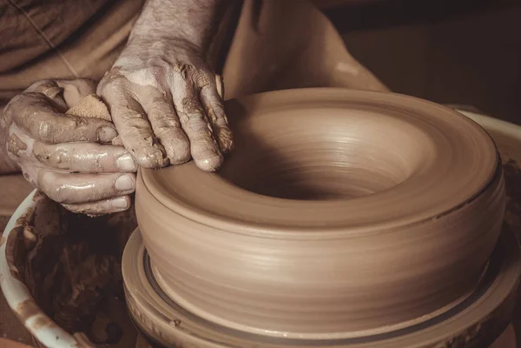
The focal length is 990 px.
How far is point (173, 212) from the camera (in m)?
0.828
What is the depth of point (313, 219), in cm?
80.0
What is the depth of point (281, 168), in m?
0.986
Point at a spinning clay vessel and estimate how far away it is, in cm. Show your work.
Location: (325, 224)
Edges: (123, 263), (502, 190)
Size in pixels = √((502 - 123)² + (263 - 190)²) = 386 px
Actual size ≈ 32.0 cm
Depth = focal length × actual size / size in pixels = 990 × 32.0 / 386 = 82.1 cm
